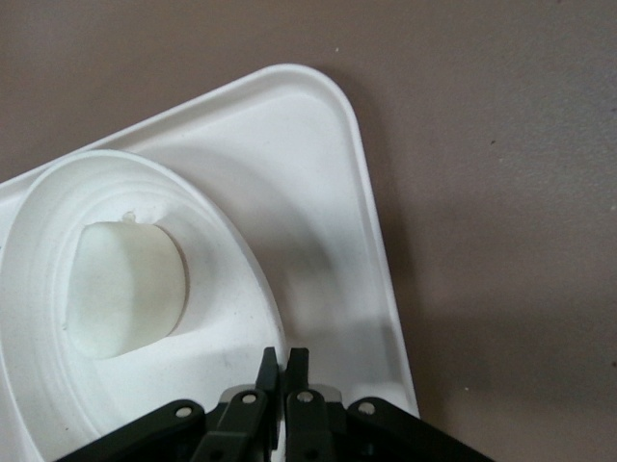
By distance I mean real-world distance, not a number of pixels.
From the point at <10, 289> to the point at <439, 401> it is 24.1 cm.
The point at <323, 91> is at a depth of 15.6 cm.
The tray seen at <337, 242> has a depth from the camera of 16.0 cm.
